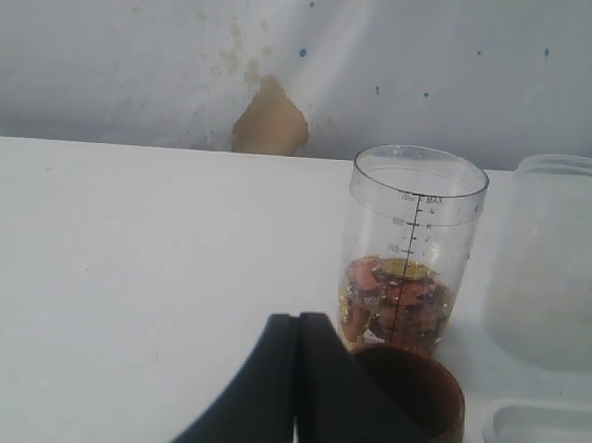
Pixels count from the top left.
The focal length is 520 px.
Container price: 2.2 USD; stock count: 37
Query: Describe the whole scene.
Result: A dark gripper points across a plain white surface toward a group of containers on the right. There is a clear cup with measurement markings, a brown round container in front of it, a translucent whitish container beside it and the corner of a white tray-like object. Behind the surface is a pale, stained wall with a brown patch.
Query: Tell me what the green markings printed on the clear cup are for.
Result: The markings on the clear cup are black, not green, and they form a measuring scale with a MAX line.
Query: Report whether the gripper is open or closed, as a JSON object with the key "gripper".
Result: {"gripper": "closed"}
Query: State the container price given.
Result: The container price is 2.2 USD.
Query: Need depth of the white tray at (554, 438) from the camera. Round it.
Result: 14 inches
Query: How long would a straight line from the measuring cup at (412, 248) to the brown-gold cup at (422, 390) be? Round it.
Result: 3 inches
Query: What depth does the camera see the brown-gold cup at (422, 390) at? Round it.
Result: 12 inches
